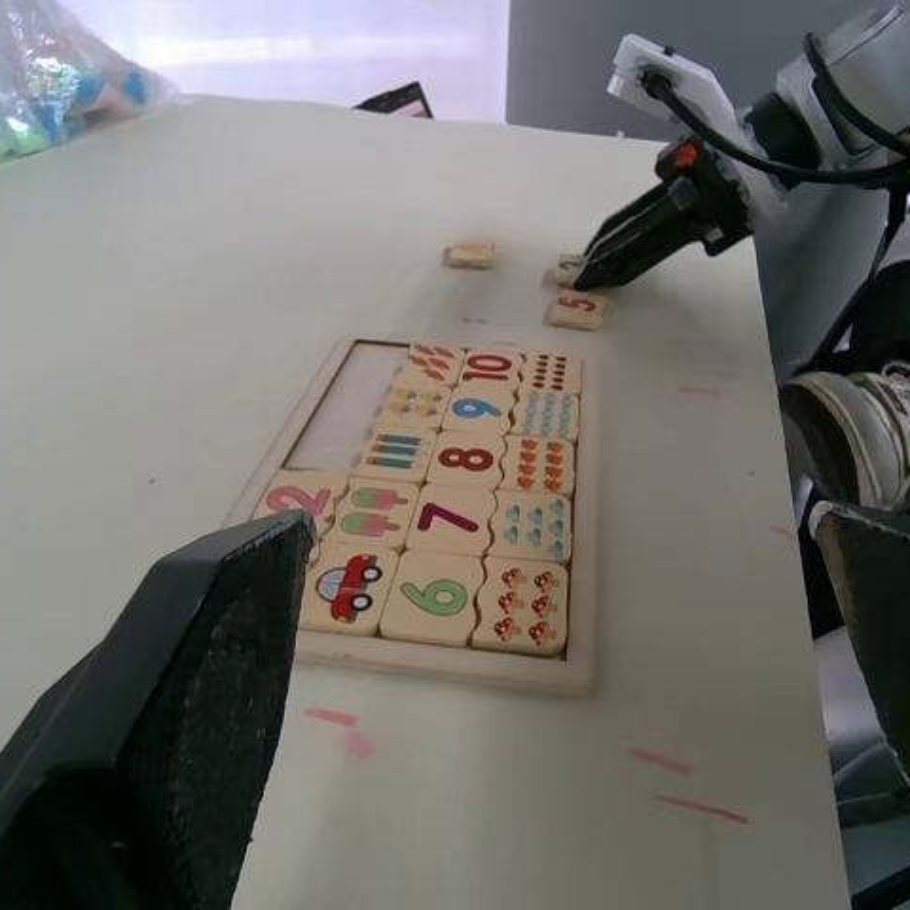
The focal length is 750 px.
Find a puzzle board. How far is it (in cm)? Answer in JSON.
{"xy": [440, 463], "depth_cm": 28.9}
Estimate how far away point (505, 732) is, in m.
0.202
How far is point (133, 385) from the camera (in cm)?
33.1
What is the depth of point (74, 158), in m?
0.600
